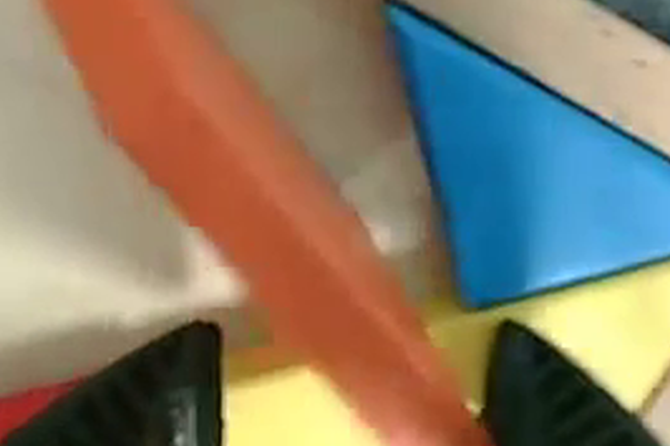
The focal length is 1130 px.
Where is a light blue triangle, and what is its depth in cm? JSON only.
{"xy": [550, 187], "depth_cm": 12.0}
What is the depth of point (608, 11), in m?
0.116
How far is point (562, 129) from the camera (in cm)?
11.9
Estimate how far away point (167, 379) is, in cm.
11.1
